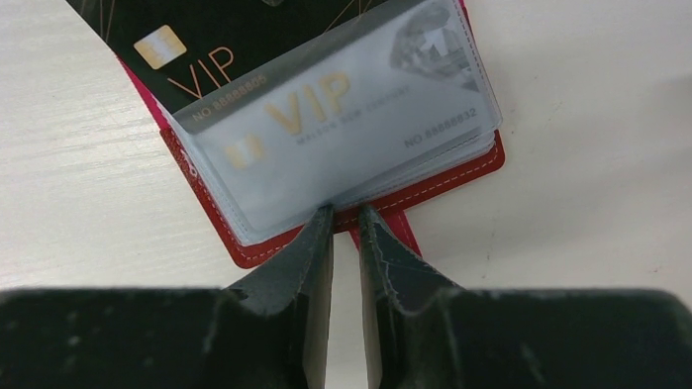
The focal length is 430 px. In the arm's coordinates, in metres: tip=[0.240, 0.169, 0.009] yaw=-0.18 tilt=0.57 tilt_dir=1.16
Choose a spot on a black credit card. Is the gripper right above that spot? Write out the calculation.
Black credit card: pixel (189, 29)
Spot straight below the gripper: (344, 212)
Offset right in the image: about -0.043 m
Offset up in the image: about 0.061 m
Image right, in the arm's axes = (cos(yaw), sin(yaw)) = (cos(-0.18), sin(-0.18)) = (0.984, -0.179)
Image up, in the arm's axes = (-sin(yaw), cos(yaw)) = (0.179, 0.984)
Move = offset right * image right + offset up * image up = -0.043 * (0.984, -0.179) + 0.061 * (0.179, 0.984) = (-0.031, 0.068) m
Goal = tip + move = (0.240, 0.169) + (-0.031, 0.068) = (0.209, 0.237) m
Length of the move = sqrt((-0.031)^2 + 0.068^2) = 0.075 m
Lined up (within 0.02 m)? 0.075 >= 0.02, so no
